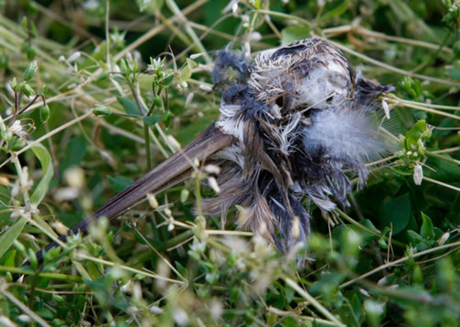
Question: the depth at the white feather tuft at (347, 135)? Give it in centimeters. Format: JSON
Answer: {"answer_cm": 21.7}

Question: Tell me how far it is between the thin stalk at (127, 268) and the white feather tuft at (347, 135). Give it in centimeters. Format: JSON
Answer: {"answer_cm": 6.8}

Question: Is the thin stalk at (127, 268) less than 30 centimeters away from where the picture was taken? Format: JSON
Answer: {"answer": true}

